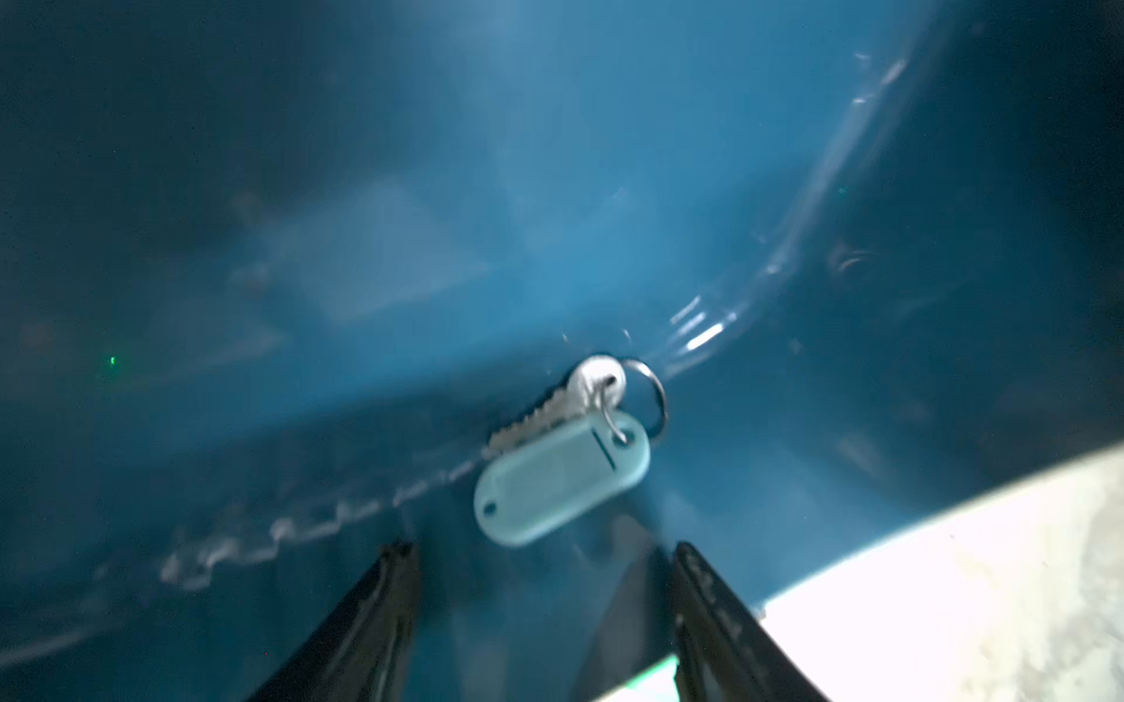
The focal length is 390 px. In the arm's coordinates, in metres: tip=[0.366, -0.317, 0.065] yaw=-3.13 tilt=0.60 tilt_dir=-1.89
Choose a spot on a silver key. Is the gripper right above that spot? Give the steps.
Silver key: pixel (575, 398)
Spot straight below the gripper: (539, 550)
Error right in the picture: about 0.012 m
Error up in the picture: about 0.036 m
Picture right, in the arm's axes = (cos(yaw), sin(yaw)) = (cos(-3.13), sin(-3.13)) = (-1.000, -0.012)
Picture up, in the arm's axes = (-sin(yaw), cos(yaw)) = (0.012, -1.000)
Move = error right * picture right + error up * picture up = 0.012 * (-1.000, -0.012) + 0.036 * (0.012, -1.000) = (-0.012, -0.036) m
Target = tip + move = (0.366, -0.317) + (-0.012, -0.036) = (0.354, -0.353) m
Distance to move = sqrt((-0.012)^2 + (-0.036)^2) = 0.038 m
Lined up (within 0.02 m)? 0.038 >= 0.02, so no
